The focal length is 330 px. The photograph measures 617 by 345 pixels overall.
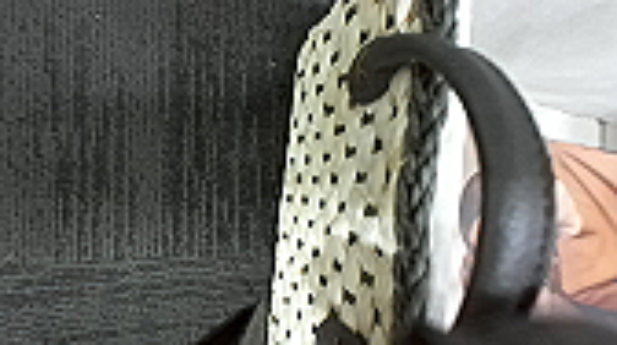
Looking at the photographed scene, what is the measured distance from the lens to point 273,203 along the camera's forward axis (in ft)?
0.881

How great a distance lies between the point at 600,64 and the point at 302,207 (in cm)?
24.3

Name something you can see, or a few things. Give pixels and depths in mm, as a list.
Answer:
- cream woven basket [339,185]: 178 mm

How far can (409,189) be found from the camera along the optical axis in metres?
0.124

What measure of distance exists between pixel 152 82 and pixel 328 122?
135 millimetres

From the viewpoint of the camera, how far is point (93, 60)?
0.224m

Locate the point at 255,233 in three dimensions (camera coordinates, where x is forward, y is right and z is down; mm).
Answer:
(262, -39, 41)

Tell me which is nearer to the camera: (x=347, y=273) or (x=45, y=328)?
(x=347, y=273)

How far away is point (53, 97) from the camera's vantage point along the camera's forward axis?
215 mm

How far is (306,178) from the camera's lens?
8.75 inches

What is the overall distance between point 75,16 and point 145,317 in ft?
0.697

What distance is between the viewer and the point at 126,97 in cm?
23.1

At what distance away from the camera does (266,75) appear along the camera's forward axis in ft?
0.875

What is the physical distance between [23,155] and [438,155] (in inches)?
9.65

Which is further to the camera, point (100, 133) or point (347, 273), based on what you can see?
point (100, 133)

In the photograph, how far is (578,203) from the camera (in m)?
0.237

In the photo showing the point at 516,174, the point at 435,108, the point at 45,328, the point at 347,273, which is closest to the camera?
the point at 516,174

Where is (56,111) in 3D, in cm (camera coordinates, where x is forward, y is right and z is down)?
(21.6, -16.3, -4.6)
